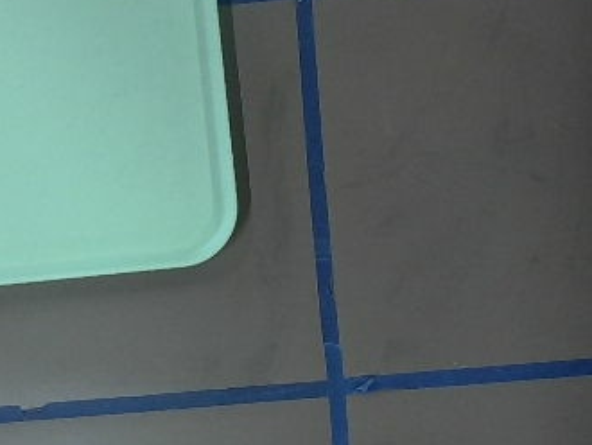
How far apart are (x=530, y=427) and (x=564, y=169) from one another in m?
0.154

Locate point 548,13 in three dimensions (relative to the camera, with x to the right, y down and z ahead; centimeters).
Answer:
(14.8, -12.2, 50.2)

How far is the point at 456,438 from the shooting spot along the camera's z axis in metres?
0.488

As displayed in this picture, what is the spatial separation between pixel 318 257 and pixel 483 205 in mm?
102

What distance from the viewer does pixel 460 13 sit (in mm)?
502

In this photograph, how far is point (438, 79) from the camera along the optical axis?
500mm

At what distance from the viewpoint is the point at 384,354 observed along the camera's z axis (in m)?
0.491

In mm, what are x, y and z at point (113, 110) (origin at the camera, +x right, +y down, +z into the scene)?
(-107, -66, 497)

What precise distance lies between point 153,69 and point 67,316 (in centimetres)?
15.5

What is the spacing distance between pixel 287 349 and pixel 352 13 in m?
0.201

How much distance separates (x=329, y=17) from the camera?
501 mm

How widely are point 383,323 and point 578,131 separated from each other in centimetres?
16.1

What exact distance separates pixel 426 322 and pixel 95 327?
0.196m

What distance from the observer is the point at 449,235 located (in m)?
0.495

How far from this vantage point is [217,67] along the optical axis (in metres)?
0.496

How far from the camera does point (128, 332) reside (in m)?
0.491

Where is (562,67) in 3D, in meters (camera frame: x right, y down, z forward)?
(0.156, -0.090, 0.500)

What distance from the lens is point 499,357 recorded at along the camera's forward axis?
0.491 metres
